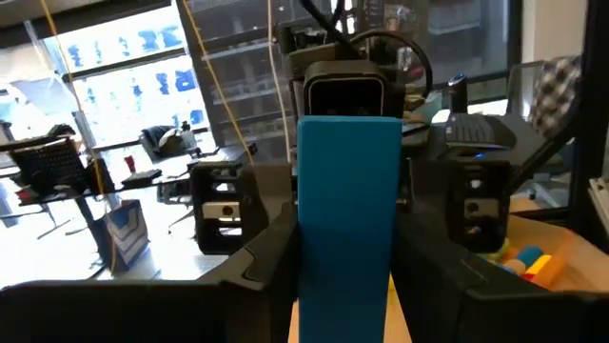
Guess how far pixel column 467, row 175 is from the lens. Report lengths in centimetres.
17.4 centimetres
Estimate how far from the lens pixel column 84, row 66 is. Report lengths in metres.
3.340 metres
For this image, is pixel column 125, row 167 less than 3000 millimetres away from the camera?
yes
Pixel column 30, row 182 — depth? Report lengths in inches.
80.6 inches
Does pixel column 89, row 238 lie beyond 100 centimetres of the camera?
yes
